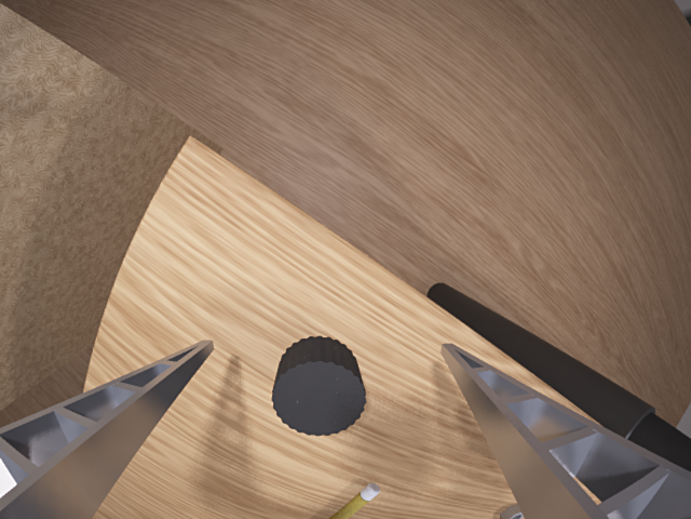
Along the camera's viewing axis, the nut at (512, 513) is 20 cm out.
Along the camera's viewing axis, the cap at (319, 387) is 13 cm out.
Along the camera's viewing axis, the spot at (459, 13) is 82 cm out.
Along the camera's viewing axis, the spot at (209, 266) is 15 cm out.
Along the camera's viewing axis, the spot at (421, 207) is 92 cm out.
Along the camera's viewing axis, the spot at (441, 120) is 88 cm out.
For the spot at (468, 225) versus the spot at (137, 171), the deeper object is the spot at (468, 225).
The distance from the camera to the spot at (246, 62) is 80 cm.
